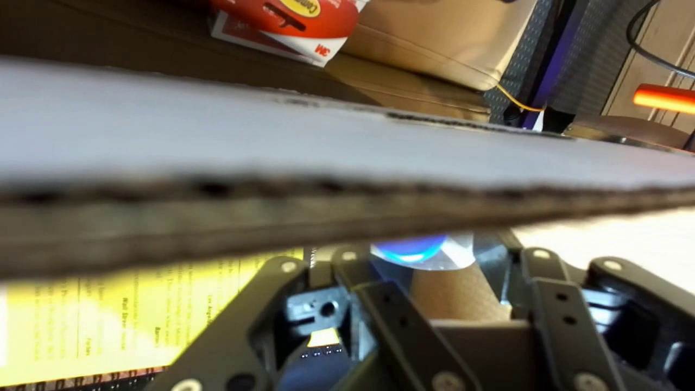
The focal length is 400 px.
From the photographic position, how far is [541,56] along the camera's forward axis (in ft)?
3.904

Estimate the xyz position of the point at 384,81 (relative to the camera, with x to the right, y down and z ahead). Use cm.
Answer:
(3.1, -10.5, 36.5)

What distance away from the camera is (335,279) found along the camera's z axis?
0.120 metres

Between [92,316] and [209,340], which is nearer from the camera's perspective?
[209,340]

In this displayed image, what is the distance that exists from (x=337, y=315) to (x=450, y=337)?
4.0 cm

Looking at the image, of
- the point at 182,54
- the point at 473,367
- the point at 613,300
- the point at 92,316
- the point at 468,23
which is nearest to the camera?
the point at 473,367

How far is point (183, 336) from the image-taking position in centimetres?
21.6

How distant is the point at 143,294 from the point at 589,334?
0.197 m

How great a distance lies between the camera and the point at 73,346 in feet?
0.638

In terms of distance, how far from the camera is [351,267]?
119 mm

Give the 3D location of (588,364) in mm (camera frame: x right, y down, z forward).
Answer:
(44, 31, 74)

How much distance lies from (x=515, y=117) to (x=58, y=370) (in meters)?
1.292

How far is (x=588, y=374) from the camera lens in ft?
0.233

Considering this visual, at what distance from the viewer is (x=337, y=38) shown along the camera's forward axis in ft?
0.928

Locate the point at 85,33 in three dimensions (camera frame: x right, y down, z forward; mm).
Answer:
(-148, -91, 224)

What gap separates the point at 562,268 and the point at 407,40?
284mm

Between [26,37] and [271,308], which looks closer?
[271,308]

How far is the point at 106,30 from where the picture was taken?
0.229 metres

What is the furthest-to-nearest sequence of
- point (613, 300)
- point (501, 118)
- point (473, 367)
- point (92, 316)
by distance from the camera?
point (501, 118), point (92, 316), point (613, 300), point (473, 367)

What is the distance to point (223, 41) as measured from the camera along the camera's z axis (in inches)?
10.59

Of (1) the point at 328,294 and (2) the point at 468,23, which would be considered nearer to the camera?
(1) the point at 328,294

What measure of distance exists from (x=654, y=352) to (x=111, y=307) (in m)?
0.219
